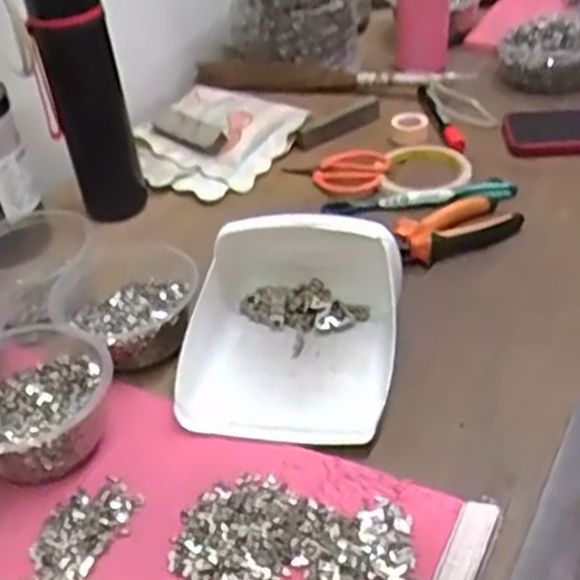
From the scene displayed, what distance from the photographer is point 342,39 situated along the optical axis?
102.2cm

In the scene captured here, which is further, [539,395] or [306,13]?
[306,13]

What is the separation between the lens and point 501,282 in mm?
684

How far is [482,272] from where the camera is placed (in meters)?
0.700

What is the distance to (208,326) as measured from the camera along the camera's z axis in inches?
24.75

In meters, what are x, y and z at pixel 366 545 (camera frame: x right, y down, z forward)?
(0.045, 0.152, 0.476)

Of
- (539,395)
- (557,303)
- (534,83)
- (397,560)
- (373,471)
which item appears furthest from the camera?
(534,83)

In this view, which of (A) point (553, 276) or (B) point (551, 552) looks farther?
(A) point (553, 276)

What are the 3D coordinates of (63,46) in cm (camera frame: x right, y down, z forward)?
(-19.7, -21.1, 71.9)

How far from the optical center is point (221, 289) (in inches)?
26.58

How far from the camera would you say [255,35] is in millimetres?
1034

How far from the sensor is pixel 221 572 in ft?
1.548

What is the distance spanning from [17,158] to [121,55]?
1.084ft

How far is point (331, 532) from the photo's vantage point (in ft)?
1.582

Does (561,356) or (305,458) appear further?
(561,356)

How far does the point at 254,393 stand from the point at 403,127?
0.415 metres

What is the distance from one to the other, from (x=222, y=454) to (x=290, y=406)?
6.1cm

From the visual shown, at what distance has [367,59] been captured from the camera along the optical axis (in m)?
1.052

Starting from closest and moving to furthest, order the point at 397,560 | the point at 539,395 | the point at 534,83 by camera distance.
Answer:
the point at 397,560
the point at 539,395
the point at 534,83

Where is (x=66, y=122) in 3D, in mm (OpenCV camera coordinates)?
(-207, -155, 765)

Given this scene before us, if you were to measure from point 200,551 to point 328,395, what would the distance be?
0.498 feet

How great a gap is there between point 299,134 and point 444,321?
32.5cm

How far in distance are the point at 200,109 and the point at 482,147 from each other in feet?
1.044
